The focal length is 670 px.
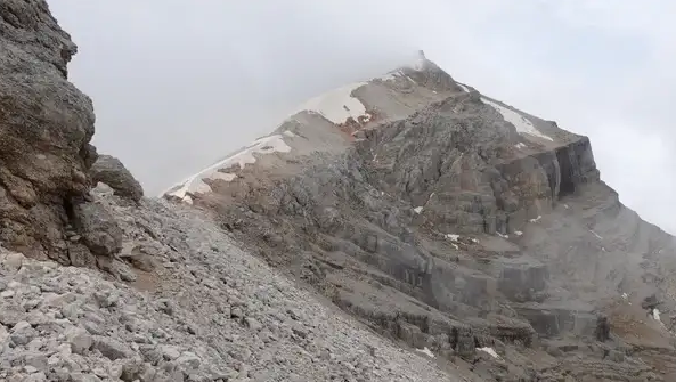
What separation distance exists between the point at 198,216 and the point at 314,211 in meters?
11.9

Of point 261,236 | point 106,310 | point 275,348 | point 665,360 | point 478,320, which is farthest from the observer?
point 665,360

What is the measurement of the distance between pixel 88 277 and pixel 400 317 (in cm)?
2982

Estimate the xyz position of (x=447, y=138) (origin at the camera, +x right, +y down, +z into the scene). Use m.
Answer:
(11.77, -5.64, 71.47)

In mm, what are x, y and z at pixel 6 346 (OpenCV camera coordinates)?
(-5104, 2385, 10416)

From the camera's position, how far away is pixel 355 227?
166 ft

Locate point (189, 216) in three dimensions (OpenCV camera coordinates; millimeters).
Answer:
(-7974, 1346, 36146)

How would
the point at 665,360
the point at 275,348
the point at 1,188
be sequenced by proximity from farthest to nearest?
1. the point at 665,360
2. the point at 275,348
3. the point at 1,188

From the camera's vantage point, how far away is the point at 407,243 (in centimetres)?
5401

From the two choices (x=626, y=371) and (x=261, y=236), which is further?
(x=626, y=371)

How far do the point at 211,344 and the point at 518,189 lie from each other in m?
62.3

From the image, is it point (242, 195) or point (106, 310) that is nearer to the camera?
point (106, 310)

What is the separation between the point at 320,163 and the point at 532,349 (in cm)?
2320

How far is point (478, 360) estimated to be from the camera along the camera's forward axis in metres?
46.4

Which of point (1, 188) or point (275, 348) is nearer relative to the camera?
point (1, 188)

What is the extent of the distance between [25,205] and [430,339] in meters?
31.2

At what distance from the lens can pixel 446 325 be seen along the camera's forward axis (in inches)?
1822

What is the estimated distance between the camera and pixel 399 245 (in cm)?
5206

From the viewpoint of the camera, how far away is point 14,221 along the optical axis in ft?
55.1

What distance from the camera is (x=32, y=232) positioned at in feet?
55.8

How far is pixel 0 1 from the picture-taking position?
1859cm

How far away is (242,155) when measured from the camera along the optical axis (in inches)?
2048

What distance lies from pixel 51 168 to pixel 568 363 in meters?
48.4
